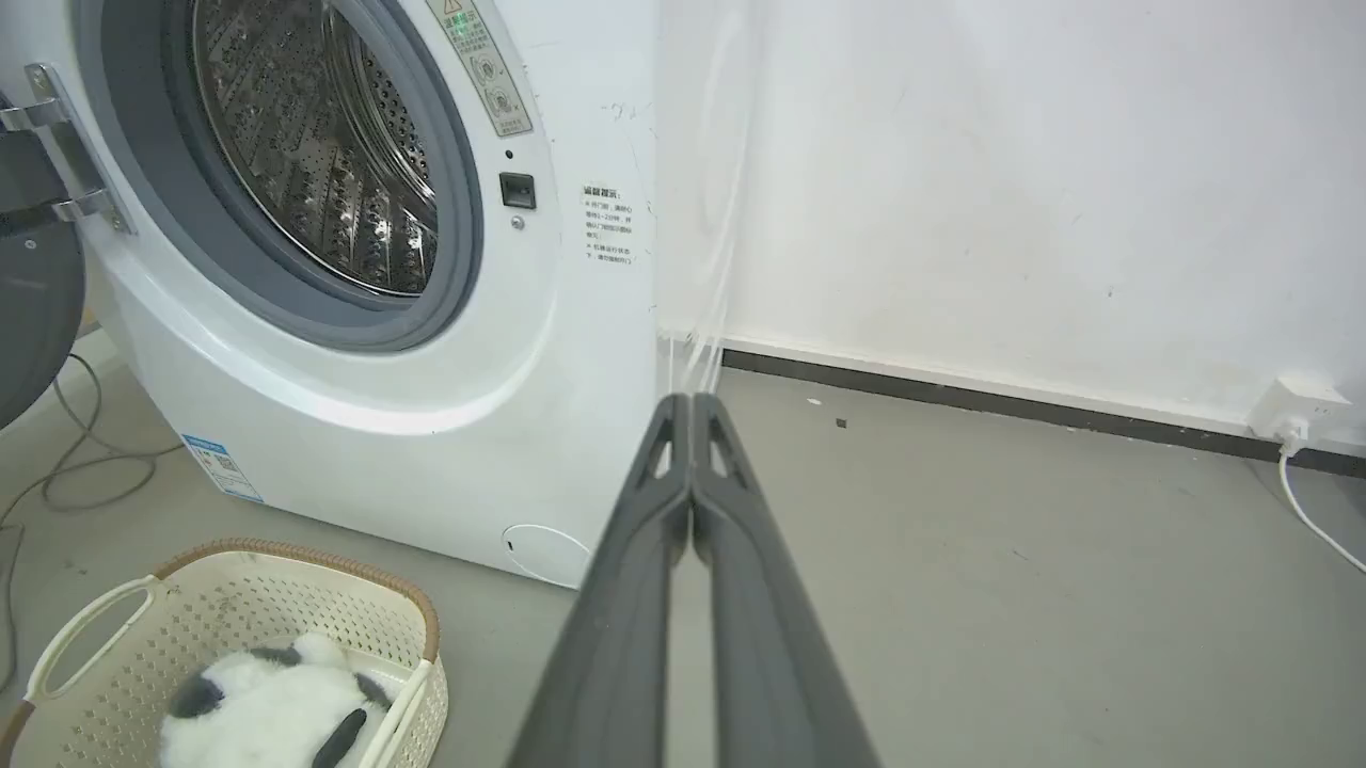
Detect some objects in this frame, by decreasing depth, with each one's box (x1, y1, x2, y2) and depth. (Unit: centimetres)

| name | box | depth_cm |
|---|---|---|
| beige plastic laundry basket | [0, 539, 448, 768] | 51.6 |
| white plush toy | [161, 633, 391, 768] | 42.3 |
| white washing machine | [0, 0, 759, 586] | 31.2 |

